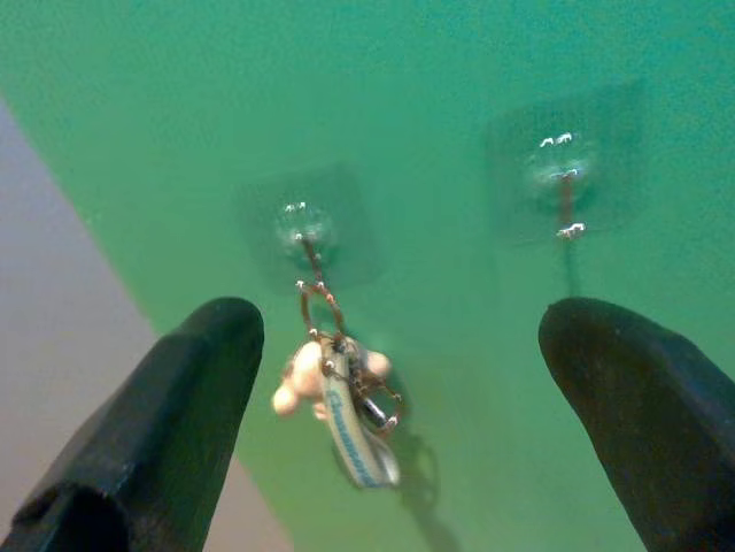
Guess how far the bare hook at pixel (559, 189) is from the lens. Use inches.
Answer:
~6.4 inches
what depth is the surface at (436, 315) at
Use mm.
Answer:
~201 millimeters
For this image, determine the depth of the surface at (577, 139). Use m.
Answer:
~0.152 meters
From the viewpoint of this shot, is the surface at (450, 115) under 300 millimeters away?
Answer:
yes
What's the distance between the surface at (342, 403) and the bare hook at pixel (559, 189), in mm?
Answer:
~106 millimeters
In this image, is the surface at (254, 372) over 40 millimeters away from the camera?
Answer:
yes
